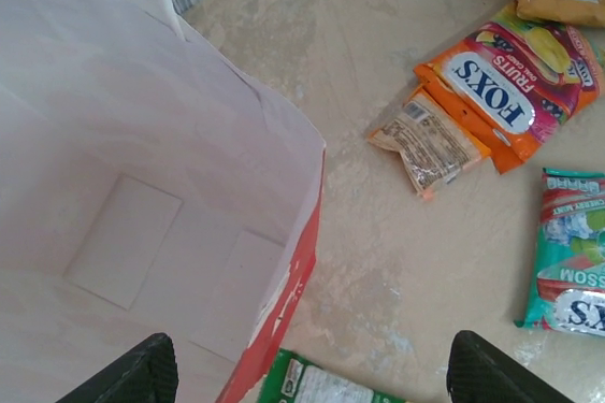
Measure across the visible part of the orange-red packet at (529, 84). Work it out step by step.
Actual size ≈ 12.2 cm
Opposite edges: (481, 27), (561, 123)
Size in pixels = √((561 - 481)² + (123 - 27)²) = 125 px
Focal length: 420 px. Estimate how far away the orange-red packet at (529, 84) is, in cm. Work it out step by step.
Depth = focal length × actual size / size in pixels = 420 × 12.2 / 125 = 41.0 cm
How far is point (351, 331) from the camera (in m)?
0.368
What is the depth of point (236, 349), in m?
0.368
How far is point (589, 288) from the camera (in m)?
0.340
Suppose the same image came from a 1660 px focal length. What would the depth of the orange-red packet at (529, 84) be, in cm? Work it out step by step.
Depth = focal length × actual size / size in pixels = 1660 × 12.2 / 125 = 162.0 cm
